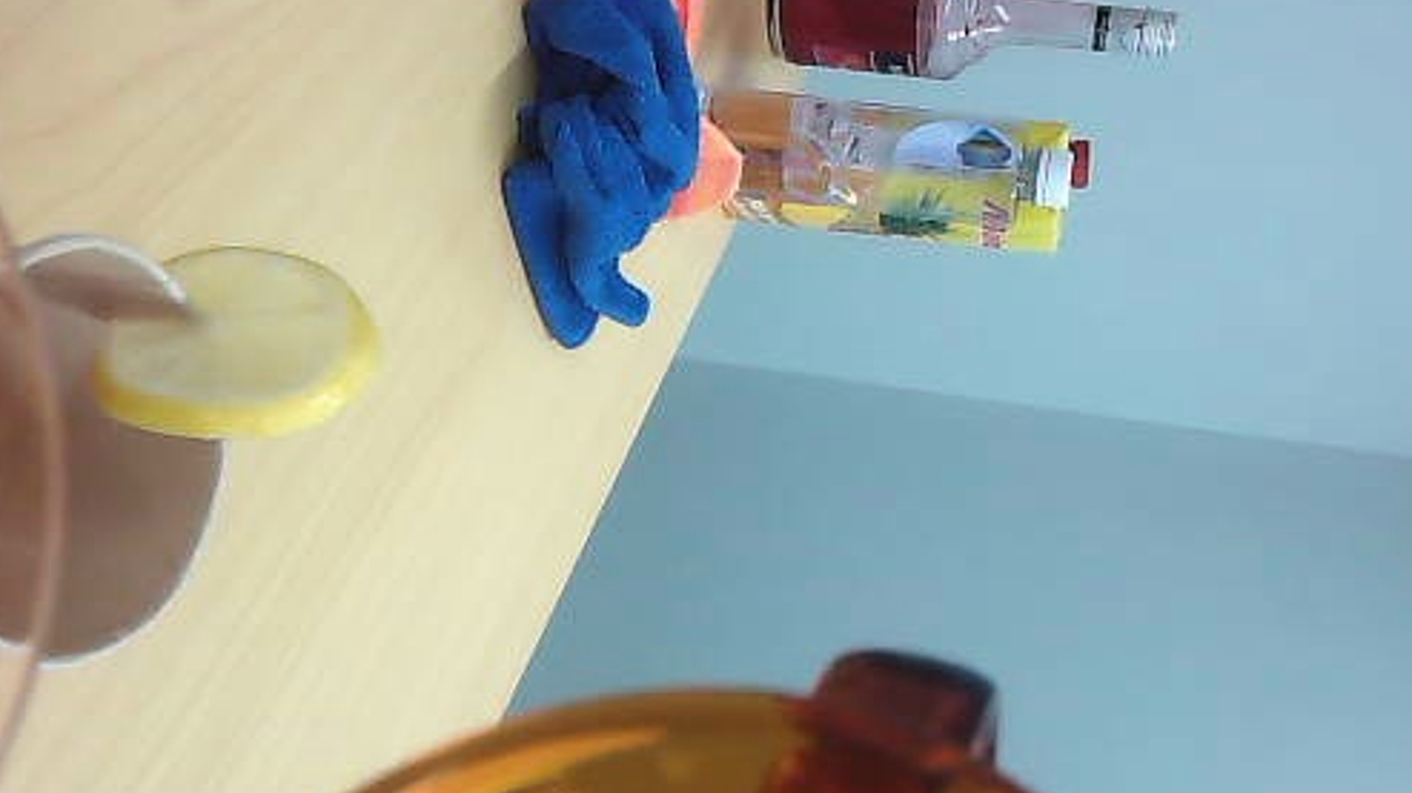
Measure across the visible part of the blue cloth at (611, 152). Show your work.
Real span ≈ 7.8 cm
Edge pixels: (518, 141), (695, 162)
Span in pixels = √((695 − 518)² + (162 − 141)²) = 178 px
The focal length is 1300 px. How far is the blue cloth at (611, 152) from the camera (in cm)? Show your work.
Depth = focal length × real span / span in pixels = 1300 × 7.8 / 178 = 57.0 cm
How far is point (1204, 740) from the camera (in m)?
1.989
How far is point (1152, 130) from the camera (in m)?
1.979
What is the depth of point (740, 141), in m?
0.801
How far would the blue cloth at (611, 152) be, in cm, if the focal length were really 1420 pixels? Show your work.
Depth = focal length × real span / span in pixels = 1420 × 7.8 / 178 = 62.2 cm
